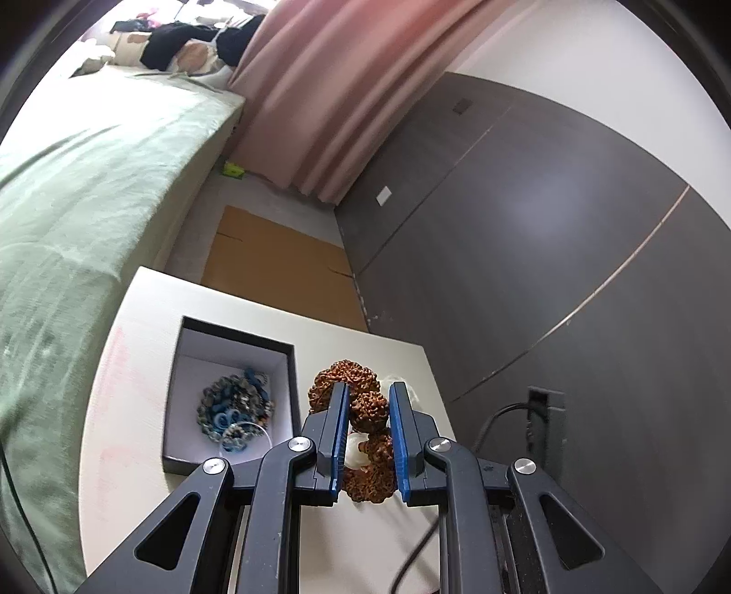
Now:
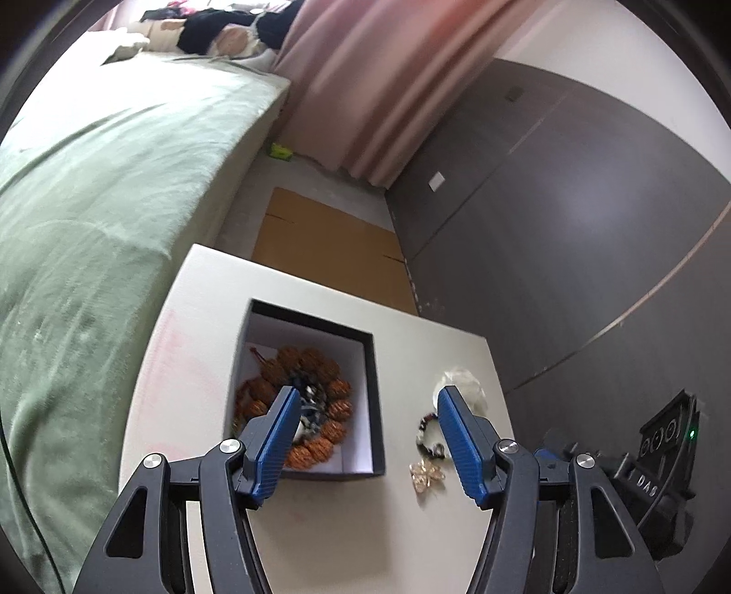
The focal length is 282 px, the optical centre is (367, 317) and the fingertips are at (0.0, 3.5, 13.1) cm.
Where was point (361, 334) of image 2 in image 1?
[284, 345]
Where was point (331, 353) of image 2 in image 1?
[257, 364]
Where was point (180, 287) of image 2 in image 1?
[127, 306]
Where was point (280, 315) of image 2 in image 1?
[209, 330]
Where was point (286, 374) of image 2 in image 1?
[218, 384]
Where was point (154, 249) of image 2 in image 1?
[105, 271]
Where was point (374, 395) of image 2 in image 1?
[295, 403]
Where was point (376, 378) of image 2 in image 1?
[296, 385]
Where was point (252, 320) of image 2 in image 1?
[184, 336]
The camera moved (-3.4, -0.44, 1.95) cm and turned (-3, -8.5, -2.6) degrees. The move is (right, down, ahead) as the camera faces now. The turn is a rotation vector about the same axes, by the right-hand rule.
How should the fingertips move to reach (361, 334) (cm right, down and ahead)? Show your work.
In image 1: (284, 345)
Lens distortion: too large to triangulate
Depth by eye ≈ 23.0 cm
Right of the camera = (x - centre x) · depth / focal length = (361 - 367) · 23.0 / 282 = -0.5 cm
Down from the camera = (y - centre y) · depth / focal length = (334 - 317) · 23.0 / 282 = 1.4 cm
Offset = (right, down, depth) - fingertips = (-0.5, 1.4, 23.0) - (0.0, 3.5, 13.1) = (-0.5, -2.1, 9.9) cm
Would closing now pinch that exact spot? no
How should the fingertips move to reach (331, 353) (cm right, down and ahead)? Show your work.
In image 1: (257, 364)
Lens distortion: too large to triangulate
Depth by eye ≈ 23.0 cm
Right of the camera = (x - centre x) · depth / focal length = (331 - 367) · 23.0 / 282 = -2.9 cm
Down from the camera = (y - centre y) · depth / focal length = (353 - 317) · 23.0 / 282 = 2.9 cm
Offset = (right, down, depth) - fingertips = (-2.9, 2.9, 23.0) - (0.0, 3.5, 13.1) = (-2.9, -0.6, 9.9) cm
Would closing now pinch that exact spot? no
